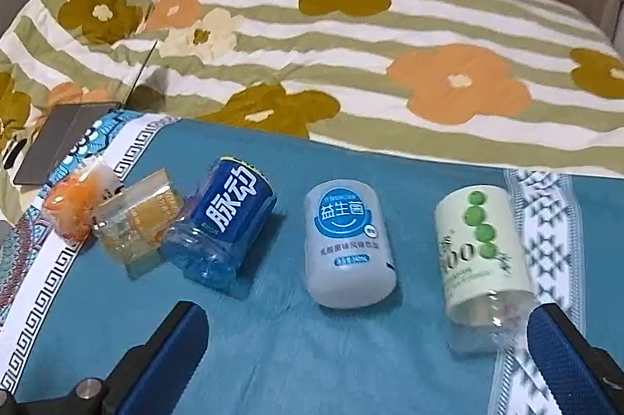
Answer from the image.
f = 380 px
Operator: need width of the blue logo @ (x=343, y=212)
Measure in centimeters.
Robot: 3.7 cm.
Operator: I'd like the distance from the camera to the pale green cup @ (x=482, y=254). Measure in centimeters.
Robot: 23.4 cm.
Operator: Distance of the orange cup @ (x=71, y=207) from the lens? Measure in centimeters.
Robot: 28.2 cm.
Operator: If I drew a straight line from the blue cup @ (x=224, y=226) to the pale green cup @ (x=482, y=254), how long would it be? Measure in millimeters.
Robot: 177 mm.
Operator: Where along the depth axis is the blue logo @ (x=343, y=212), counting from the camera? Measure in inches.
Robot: 10.1 in.
